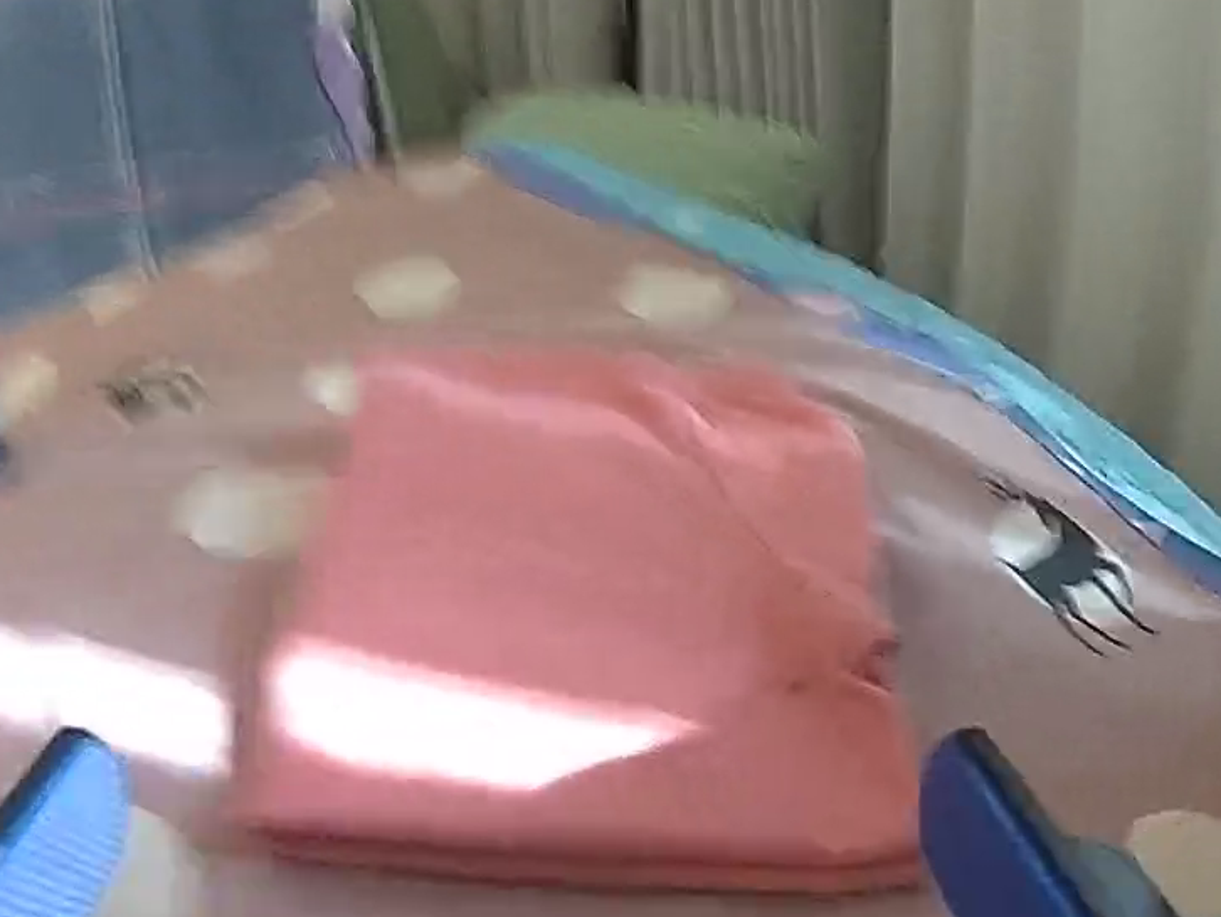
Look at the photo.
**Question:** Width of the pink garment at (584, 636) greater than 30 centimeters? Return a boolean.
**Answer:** false

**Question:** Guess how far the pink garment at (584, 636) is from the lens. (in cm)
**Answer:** 30.9 centimeters

